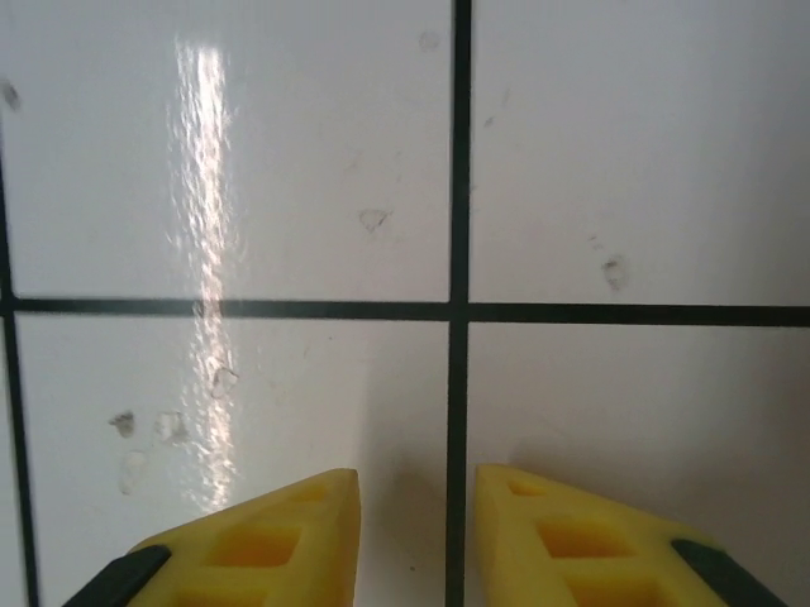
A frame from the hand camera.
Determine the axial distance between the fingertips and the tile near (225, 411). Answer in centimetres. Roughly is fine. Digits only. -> 2
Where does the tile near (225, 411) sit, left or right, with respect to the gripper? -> left
